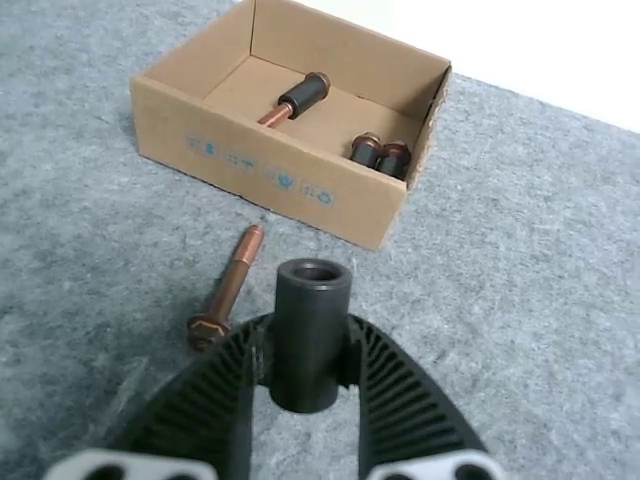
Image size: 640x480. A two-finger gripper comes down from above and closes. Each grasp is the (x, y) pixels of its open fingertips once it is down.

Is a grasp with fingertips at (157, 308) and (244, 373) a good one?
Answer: Yes

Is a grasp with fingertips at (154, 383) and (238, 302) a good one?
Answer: No

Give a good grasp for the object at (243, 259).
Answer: [[201, 273], [266, 291]]

